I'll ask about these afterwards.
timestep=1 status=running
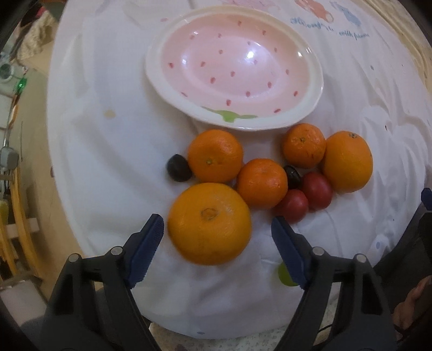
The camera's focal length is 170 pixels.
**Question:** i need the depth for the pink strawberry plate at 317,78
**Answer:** Approximately 14.2 cm

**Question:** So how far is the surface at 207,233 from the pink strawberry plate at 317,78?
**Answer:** Approximately 19.5 cm

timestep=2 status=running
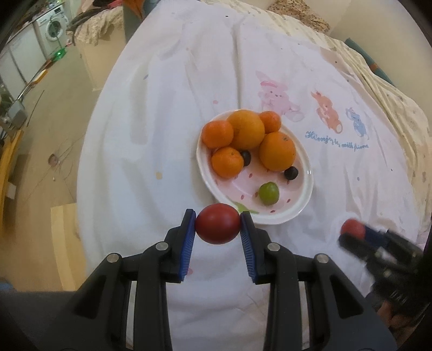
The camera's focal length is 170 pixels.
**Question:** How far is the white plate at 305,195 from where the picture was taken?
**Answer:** Approximately 23.8 cm

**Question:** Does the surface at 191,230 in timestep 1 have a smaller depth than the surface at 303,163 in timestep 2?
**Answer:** Yep

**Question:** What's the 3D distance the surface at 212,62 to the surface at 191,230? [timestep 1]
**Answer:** Approximately 17.7 cm

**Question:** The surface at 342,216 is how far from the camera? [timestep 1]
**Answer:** Approximately 13.8 cm

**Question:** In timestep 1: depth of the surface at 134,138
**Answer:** Approximately 13.6 cm

